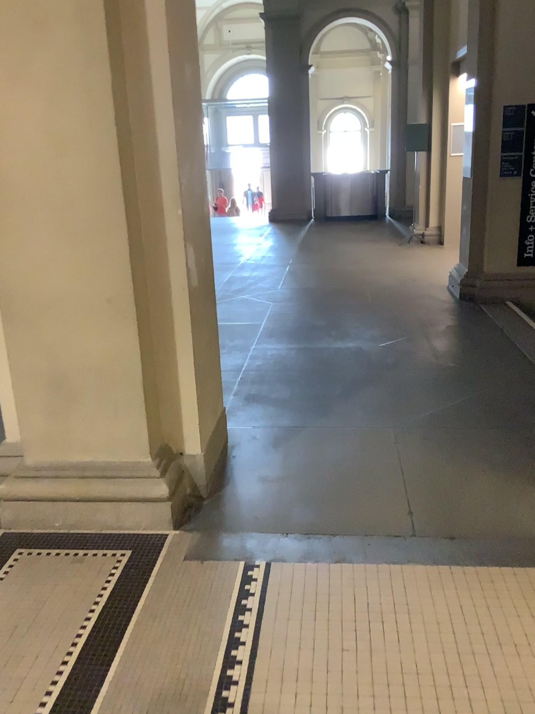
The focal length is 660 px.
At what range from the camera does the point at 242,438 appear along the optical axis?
361 cm

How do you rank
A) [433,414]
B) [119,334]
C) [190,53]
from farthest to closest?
[433,414] → [190,53] → [119,334]

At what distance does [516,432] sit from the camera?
3.53 meters

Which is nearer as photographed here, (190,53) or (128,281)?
(128,281)

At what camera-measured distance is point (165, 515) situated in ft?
8.97

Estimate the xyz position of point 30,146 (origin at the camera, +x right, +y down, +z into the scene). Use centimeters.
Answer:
(-88, -78, 240)

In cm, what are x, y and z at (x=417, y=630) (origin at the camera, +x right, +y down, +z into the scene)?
(48, 87, 212)

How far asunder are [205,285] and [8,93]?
1.13 metres

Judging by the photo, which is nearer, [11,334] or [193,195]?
[11,334]

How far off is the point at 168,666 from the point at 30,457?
1187 millimetres

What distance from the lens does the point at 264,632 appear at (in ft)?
7.06

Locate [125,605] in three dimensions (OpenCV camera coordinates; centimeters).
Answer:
(-49, 86, 231)

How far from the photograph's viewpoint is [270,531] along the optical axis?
2.74 m

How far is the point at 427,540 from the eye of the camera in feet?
8.54

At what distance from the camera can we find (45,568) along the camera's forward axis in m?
2.55

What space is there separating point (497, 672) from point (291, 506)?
116 centimetres

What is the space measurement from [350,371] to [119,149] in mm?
2539

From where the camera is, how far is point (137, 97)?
2.49 m

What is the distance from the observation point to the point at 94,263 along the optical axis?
8.24 feet

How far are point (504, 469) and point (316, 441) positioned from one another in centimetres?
96

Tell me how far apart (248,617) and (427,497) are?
42.3 inches

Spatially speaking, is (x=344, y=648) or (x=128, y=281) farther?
(x=128, y=281)

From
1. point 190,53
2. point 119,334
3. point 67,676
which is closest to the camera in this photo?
point 67,676
